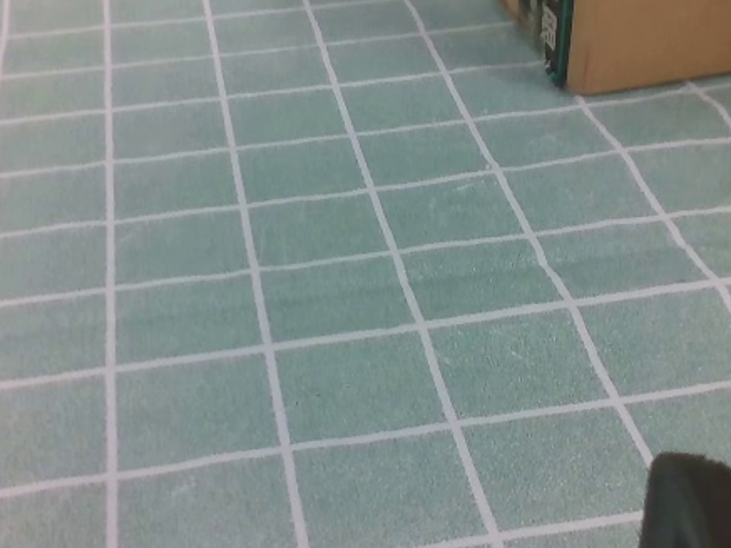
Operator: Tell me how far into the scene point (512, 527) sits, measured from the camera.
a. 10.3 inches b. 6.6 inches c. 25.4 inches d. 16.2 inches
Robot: a
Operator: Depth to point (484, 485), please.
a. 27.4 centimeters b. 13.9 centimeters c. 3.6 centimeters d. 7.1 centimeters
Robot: a
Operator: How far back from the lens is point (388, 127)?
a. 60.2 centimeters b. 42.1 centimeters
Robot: b
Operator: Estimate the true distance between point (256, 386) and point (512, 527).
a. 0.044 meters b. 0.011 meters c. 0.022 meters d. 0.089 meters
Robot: d
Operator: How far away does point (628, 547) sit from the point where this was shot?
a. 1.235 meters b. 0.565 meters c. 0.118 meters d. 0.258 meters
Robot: d
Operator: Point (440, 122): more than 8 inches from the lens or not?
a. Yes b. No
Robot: a
